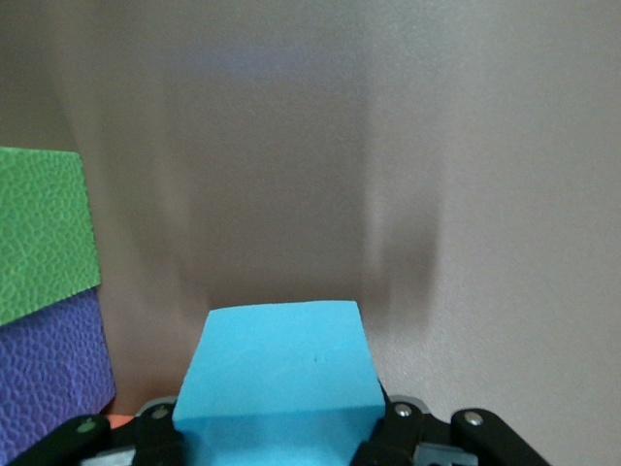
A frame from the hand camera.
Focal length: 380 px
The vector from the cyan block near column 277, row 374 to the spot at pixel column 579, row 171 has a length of 143 mm.
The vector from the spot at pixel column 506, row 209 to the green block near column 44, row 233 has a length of 188 mm.
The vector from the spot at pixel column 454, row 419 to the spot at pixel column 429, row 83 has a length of 123 mm.
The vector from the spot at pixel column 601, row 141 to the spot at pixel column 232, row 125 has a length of 151 mm.
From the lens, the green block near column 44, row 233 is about 147 mm away.
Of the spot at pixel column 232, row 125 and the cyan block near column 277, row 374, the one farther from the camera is the spot at pixel column 232, row 125.
